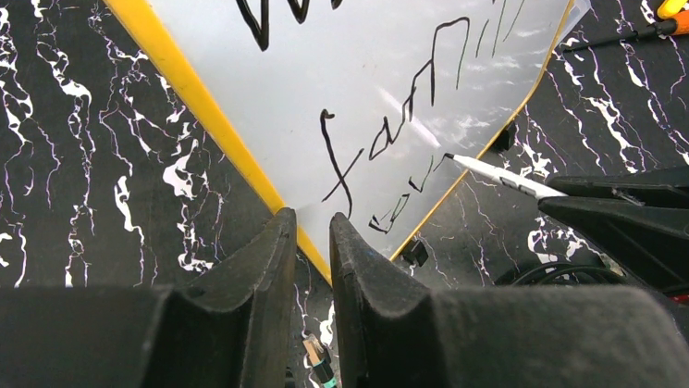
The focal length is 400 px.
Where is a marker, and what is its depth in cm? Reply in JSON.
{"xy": [502, 177], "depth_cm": 26.8}
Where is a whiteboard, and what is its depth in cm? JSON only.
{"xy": [366, 49], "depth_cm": 13.9}
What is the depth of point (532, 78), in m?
0.345
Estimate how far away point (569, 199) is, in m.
0.242
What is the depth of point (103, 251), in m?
0.353
